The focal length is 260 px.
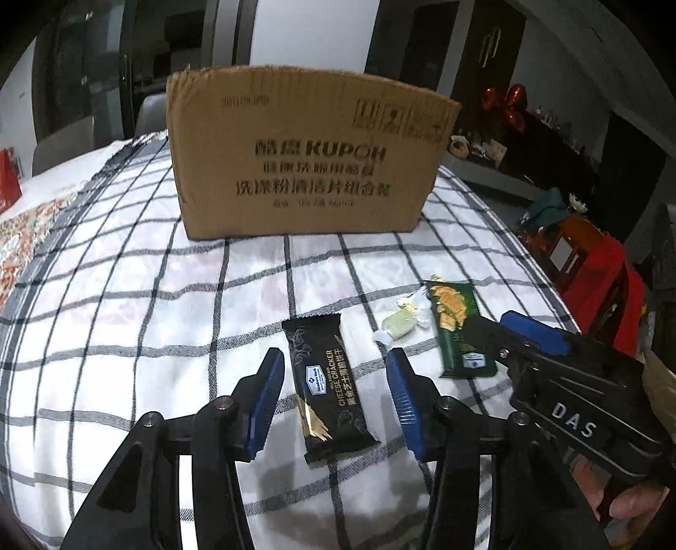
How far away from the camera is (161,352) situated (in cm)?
14.2

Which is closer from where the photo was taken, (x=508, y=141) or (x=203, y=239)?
(x=203, y=239)

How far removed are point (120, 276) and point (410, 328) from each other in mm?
250

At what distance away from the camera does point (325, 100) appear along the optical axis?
0.145 meters

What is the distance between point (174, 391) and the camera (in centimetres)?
12.8

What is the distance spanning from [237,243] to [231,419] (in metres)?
0.180

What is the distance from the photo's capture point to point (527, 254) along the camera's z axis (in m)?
0.296

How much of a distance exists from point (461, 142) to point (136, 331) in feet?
8.011

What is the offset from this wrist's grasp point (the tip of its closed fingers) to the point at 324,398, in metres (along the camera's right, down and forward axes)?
(-0.005, 0.027, 0.006)

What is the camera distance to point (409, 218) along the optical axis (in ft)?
0.830

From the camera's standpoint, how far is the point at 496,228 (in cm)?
33.1

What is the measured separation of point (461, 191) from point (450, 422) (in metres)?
0.434

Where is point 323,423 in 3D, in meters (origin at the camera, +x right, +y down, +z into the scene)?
(-0.006, 0.073, 0.127)

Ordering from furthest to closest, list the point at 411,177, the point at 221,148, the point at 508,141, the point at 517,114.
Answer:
the point at 508,141 > the point at 517,114 > the point at 411,177 > the point at 221,148

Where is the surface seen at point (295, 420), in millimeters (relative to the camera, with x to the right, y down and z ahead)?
(-22, 75, 133)

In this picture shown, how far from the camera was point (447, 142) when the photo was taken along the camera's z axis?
0.188 metres

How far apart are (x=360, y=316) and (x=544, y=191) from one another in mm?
3439

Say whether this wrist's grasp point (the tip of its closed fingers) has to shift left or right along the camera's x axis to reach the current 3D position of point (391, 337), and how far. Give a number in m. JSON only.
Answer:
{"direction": "right", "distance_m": 0.039}

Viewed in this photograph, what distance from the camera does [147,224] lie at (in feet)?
0.737

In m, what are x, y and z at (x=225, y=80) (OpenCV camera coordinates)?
(-0.070, -0.134, 0.116)

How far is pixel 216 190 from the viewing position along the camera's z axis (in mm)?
181

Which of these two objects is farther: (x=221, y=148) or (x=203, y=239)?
(x=203, y=239)

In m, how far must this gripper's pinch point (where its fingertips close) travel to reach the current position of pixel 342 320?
0.055

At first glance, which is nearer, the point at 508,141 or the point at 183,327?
the point at 183,327

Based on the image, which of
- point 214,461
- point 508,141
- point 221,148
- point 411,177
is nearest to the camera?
point 214,461

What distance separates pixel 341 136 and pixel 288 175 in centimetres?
5.1

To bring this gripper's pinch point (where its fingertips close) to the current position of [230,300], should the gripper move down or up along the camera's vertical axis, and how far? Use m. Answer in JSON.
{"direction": "up", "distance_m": 0.025}
